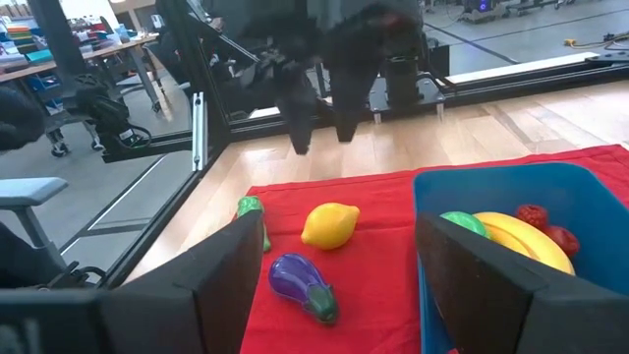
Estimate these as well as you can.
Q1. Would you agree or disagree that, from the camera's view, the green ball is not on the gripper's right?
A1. disagree

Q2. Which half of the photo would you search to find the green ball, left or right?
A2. right

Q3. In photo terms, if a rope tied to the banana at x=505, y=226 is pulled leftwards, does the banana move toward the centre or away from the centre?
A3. toward the centre

